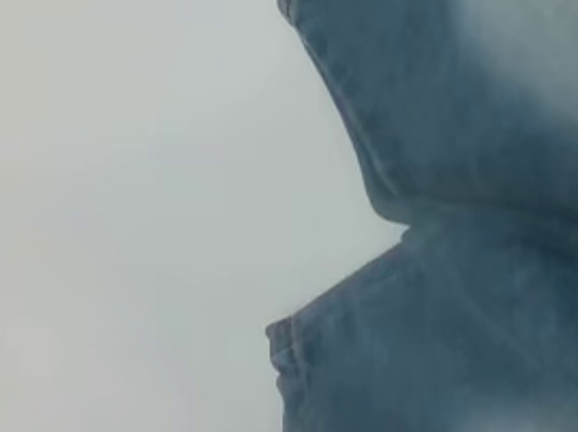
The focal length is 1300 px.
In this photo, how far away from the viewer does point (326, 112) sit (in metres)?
0.521

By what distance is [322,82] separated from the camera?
52.4 centimetres

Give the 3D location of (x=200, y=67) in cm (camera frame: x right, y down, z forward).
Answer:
(-4.2, -7.0, 61.7)

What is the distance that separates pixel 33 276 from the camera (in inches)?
31.80

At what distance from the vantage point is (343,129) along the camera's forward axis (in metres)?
0.509

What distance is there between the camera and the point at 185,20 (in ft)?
2.070

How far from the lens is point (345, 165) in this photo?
50.7 cm

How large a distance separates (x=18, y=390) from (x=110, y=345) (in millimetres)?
150

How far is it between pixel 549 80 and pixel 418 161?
0.072 metres

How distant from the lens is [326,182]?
520 mm

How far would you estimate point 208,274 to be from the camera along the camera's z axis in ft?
1.983

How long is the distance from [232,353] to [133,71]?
0.586 ft

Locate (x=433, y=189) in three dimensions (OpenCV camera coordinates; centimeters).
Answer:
(5.1, -0.9, 45.7)

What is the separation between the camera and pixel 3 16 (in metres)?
0.869

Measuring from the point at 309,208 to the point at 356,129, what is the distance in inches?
1.83

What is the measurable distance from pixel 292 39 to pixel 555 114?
16.9 centimetres

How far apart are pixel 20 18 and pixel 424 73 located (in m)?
0.439

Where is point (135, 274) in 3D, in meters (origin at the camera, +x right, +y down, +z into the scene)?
(-0.079, 0.030, 0.673)
